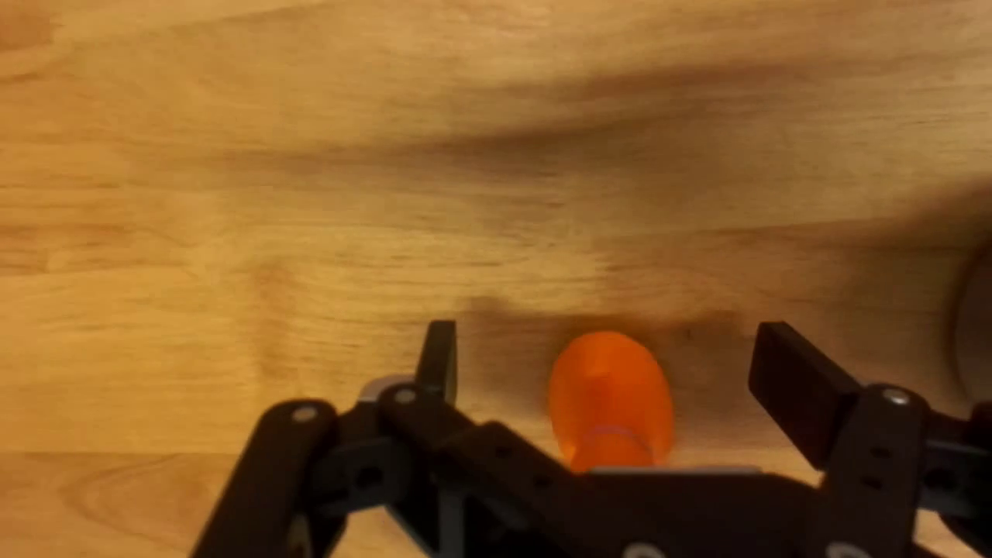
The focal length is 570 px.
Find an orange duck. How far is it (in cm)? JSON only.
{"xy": [608, 387], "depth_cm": 15.9}
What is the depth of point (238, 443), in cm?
21.9
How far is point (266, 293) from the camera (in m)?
0.20
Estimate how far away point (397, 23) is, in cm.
16.3
